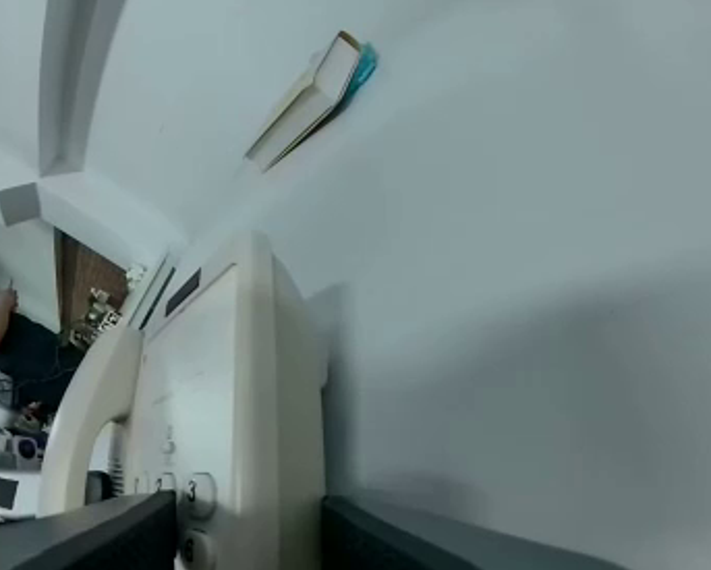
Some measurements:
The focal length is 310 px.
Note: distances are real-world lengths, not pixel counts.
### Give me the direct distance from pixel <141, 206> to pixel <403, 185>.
about 64.5 inches

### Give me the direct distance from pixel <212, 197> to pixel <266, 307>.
about 51.8 inches

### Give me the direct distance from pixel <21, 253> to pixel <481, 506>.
about 136.5 inches

